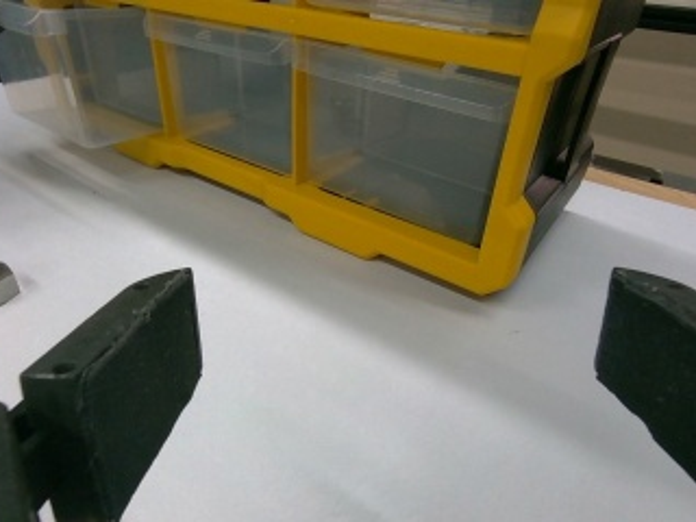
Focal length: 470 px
How far from the camera would you say pixel (355,281) is?
Options: 5.6 in | 9.8 in | 1.9 in | 3.2 in
9.8 in
Report the depth value at pixel (209,499).
Options: 3.6 in | 9.4 in | 5.8 in
5.8 in
What distance is pixel (623,462) from the camera at?
Options: 2.0 in | 3.6 in | 6.5 in
6.5 in
Out of pixel (679,35) and pixel (620,342), which one is the farther away?
Options: pixel (620,342) | pixel (679,35)
pixel (679,35)
Which is closer to the camera if you compare pixel (375,118) and pixel (690,148)?
Options: pixel (690,148) | pixel (375,118)
pixel (375,118)
